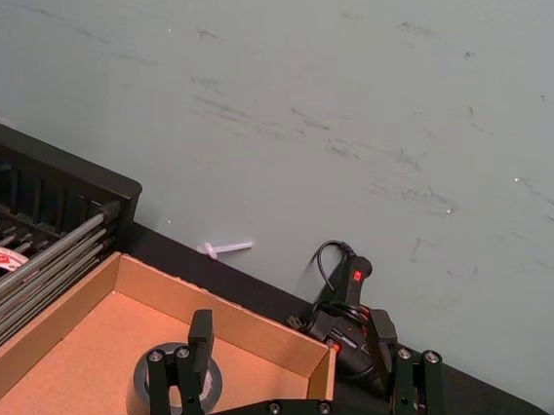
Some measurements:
1. Depth check: is pixel (551, 106) in front of the silver tape seen at (138, 396) from the camera's point of view? Write 1 for yes and 0 for no.
0
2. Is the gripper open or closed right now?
Open
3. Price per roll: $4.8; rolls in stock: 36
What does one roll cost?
One roll costs $4.8.
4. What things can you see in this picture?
Cardboard box, tape roll, black corded device, metal rods, small white item
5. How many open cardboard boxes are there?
There is one open cardboard box.
